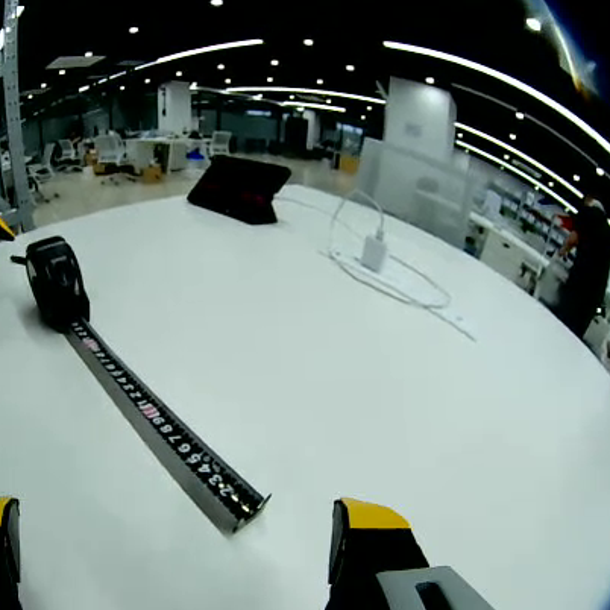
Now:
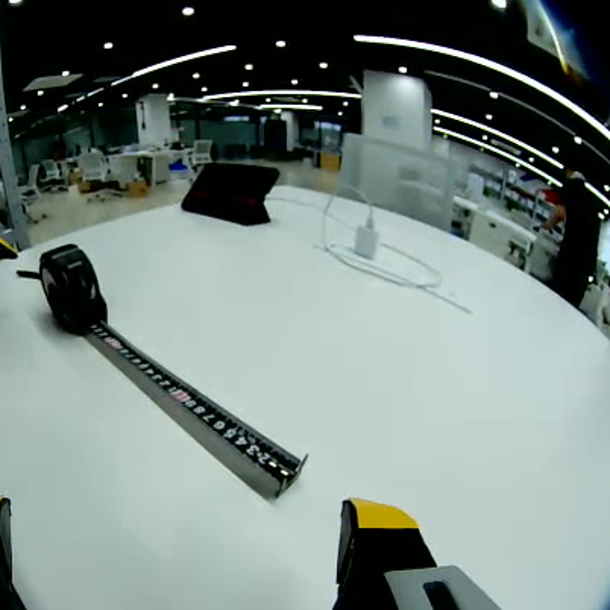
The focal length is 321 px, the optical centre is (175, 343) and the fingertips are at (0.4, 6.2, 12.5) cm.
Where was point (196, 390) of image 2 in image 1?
[166, 406]
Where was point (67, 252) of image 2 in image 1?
[53, 245]
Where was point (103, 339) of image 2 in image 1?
[82, 339]
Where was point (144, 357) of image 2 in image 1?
[120, 363]
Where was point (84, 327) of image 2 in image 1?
[65, 323]
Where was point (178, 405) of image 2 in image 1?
[145, 421]
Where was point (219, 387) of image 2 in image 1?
[192, 404]
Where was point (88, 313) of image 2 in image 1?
[70, 310]
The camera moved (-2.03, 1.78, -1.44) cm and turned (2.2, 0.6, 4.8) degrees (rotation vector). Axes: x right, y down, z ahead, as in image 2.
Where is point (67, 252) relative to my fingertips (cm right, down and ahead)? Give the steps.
Same point in image 1: (53, 245)
Lens distortion: too large to triangulate
Depth ≈ 31.0 cm
Right of the camera ≈ -11.1 cm
Down from the camera ≈ -9.4 cm
From the fingertips = (right, down, depth) - fingertips = (-11.1, -9.4, 31.0) - (0.4, 6.2, 12.5) = (-11.5, -15.6, 18.5) cm
Between the fingers? no
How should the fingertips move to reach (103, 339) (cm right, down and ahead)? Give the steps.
Same point in image 1: (82, 339)
Lens distortion: too large to triangulate
Depth ≈ 30.9 cm
Right of the camera = (x - centre x) · depth / focal length = (103 - 175) · 30.9 / 321 = -6.9 cm
Down from the camera = (y - centre y) · depth / focal length = (339 - 343) · 30.9 / 321 = -0.4 cm
From the fingertips = (right, down, depth) - fingertips = (-6.9, -0.4, 30.9) - (0.4, 6.2, 12.5) = (-7.3, -6.6, 18.4) cm
Between the fingers? no
